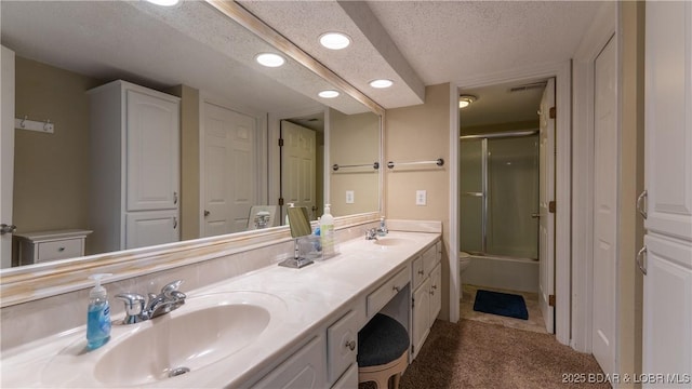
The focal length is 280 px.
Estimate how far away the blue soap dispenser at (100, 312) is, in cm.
65.8
